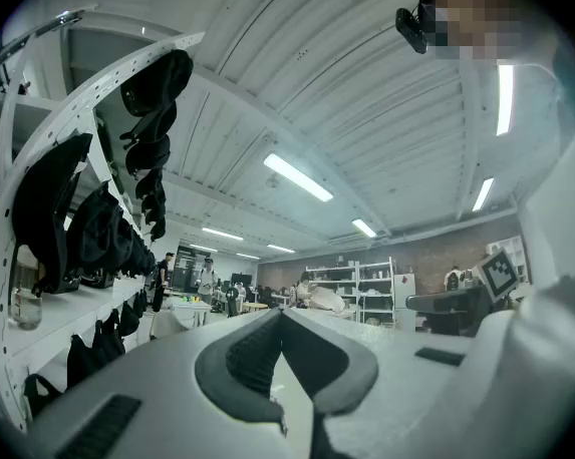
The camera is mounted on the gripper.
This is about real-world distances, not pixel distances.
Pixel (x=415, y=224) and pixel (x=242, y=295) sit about 6.1 m from each other.
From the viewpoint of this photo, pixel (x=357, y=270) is 4.2 m away.
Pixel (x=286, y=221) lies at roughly 3.9 m from the camera.
